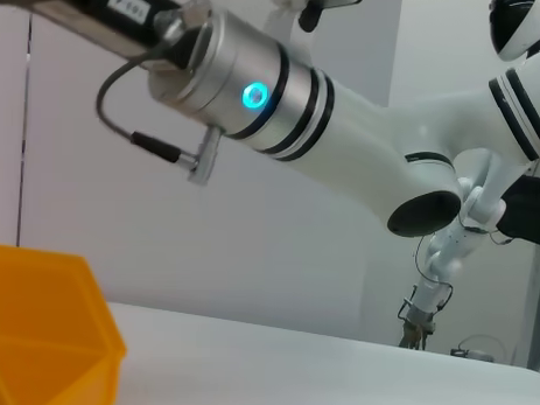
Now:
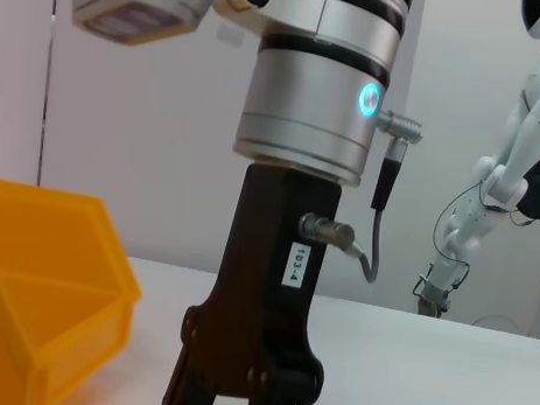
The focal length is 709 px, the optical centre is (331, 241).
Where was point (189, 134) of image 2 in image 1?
[169, 178]
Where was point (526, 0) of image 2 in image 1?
[494, 24]
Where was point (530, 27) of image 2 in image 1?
[499, 50]
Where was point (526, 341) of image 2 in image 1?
[507, 369]
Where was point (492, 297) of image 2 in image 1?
[477, 316]
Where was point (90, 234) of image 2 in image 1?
[74, 293]
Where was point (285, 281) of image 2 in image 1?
moved
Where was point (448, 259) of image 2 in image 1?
[431, 281]
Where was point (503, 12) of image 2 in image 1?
[473, 35]
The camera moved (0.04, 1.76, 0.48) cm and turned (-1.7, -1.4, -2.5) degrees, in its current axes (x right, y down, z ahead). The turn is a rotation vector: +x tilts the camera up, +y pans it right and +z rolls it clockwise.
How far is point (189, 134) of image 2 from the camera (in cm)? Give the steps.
In image 1: (169, 178)
Lens distortion: small
Corrected for the turn = (169, 178) rotated by (1.7, 1.4, 2.5) degrees = (190, 150)
Parallax in y = 150 - 134 = 16 px
Pixels from centre = 150 - 241 = -91 px
Depth = (focal length · move down - pixels from centre · move ahead) / parallax = (709 · 1.76 - (-91) · 0.48) / 16 = (1247.84 - (-43.68)) / 16 = 1291.52 / 16 = 80.7 cm
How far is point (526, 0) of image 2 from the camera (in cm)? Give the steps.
In image 1: (494, 24)
Lens distortion: small
Corrected for the turn = (494, 24) rotated by (1.7, 1.4, 2.5) degrees = (524, 7)
Parallax in y = 7 - 0 = 7 px, too small to triangulate
Estimated depth ≈ 193.0 cm
